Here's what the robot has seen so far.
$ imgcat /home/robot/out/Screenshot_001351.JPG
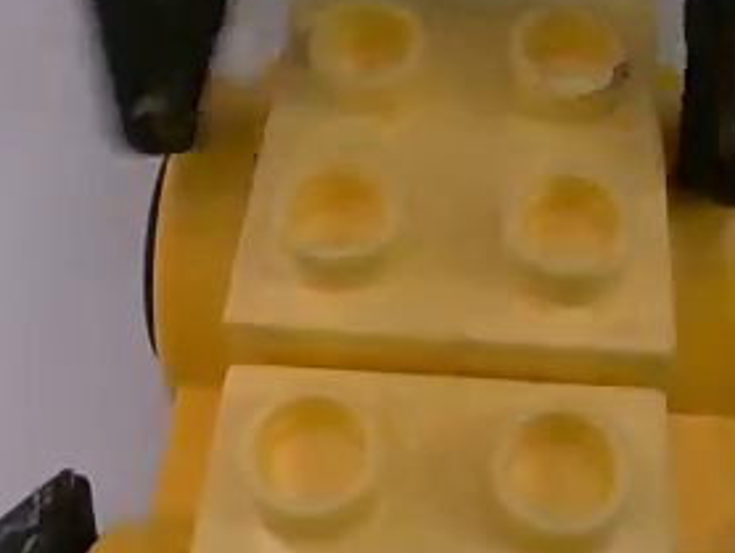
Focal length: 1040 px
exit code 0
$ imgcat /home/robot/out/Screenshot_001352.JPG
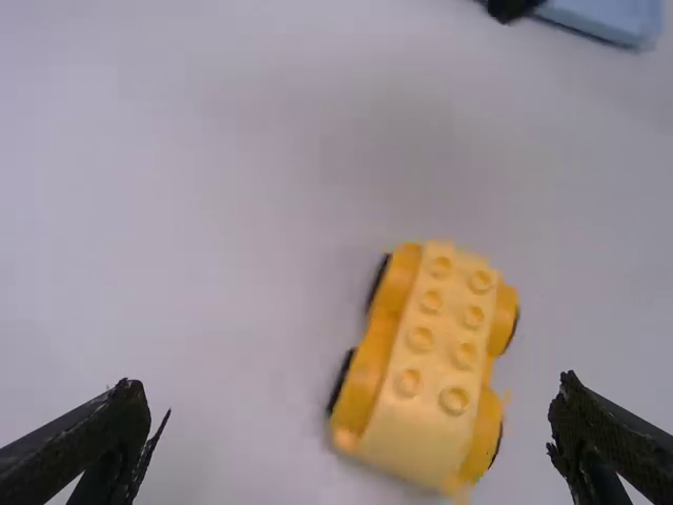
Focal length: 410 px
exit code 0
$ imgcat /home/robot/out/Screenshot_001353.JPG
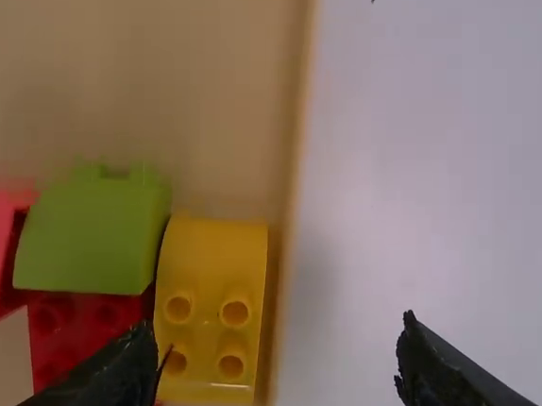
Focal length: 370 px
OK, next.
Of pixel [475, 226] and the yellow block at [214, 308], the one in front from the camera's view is the yellow block at [214, 308].
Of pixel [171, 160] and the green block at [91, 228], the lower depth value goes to the green block at [91, 228].
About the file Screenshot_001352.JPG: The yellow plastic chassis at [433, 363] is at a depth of 6 inches.
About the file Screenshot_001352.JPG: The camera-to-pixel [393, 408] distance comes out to 5 inches.
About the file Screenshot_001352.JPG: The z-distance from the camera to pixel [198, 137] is 9 inches.
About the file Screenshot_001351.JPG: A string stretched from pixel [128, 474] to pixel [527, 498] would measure 2 inches.
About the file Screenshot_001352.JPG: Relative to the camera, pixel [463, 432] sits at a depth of 5 inches.
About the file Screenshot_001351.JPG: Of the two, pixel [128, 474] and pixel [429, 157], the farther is pixel [128, 474].
